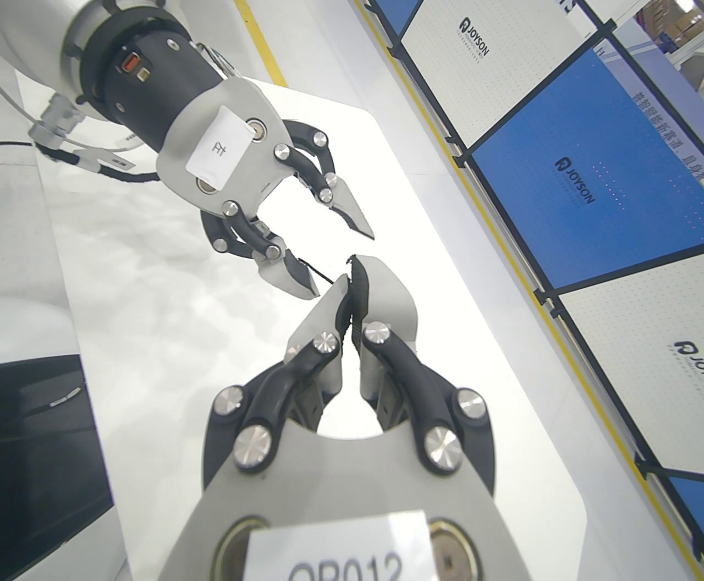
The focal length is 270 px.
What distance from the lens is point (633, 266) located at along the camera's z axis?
1.668 m

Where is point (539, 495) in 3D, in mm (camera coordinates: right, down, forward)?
(303, 366, 411)

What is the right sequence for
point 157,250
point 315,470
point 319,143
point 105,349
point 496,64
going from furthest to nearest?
point 496,64 → point 157,250 → point 105,349 → point 319,143 → point 315,470

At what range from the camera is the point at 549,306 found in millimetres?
2062

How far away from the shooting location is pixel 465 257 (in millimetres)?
1803

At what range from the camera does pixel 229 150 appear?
0.134m

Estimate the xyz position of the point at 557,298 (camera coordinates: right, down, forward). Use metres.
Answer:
(1.621, 0.170, 2.013)

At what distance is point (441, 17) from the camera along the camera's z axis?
7.082 ft

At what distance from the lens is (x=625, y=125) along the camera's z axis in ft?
5.111

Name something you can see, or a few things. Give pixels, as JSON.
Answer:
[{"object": "zip tie", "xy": [319, 273]}]

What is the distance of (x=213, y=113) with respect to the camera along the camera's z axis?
0.127 metres

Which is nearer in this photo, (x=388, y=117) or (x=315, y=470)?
(x=315, y=470)

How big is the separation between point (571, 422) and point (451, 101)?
2719mm

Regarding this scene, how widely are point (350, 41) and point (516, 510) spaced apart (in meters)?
3.008

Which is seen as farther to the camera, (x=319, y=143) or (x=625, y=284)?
(x=625, y=284)

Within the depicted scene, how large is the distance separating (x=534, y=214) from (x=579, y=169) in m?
0.389

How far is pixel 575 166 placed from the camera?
1.782 m

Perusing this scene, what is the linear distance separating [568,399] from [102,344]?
2369mm
